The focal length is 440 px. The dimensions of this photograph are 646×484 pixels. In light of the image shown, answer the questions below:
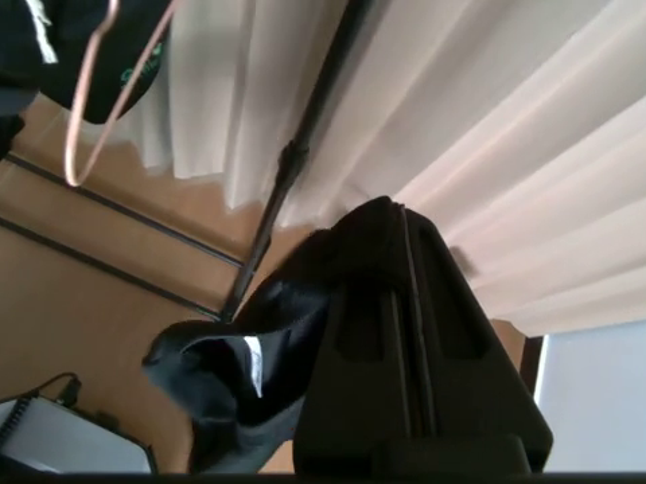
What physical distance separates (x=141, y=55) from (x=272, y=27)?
21.1 centimetres

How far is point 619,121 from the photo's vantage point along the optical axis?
2.082 feet

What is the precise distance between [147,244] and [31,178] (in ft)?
1.156

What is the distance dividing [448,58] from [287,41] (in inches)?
11.26

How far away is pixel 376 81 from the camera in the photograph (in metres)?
0.776

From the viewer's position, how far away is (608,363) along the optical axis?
3.804 feet

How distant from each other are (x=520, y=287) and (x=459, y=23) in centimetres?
82.3

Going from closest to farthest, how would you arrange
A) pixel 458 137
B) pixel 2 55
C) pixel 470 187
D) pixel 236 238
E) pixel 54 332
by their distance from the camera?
1. pixel 2 55
2. pixel 458 137
3. pixel 470 187
4. pixel 54 332
5. pixel 236 238

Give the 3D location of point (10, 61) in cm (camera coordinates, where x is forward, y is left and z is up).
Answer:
(55.4, 37.0, 21.6)

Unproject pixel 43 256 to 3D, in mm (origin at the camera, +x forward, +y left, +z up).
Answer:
(1218, 732, -38)

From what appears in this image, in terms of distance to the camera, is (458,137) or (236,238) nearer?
(458,137)

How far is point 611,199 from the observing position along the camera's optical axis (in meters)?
0.793

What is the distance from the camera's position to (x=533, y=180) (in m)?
0.822

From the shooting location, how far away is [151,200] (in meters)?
1.345

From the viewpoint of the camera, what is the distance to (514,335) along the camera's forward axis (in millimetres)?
1515

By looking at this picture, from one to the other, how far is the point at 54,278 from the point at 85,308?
4.39 inches

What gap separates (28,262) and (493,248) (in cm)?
121.3

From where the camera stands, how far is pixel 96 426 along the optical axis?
88.8 centimetres

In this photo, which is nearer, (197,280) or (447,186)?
(447,186)

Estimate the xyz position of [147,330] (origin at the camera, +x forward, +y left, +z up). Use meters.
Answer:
(1.222, 0.468, -0.237)

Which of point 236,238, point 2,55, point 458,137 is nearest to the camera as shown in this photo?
point 2,55

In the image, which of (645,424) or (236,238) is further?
(236,238)

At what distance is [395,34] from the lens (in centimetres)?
66.2
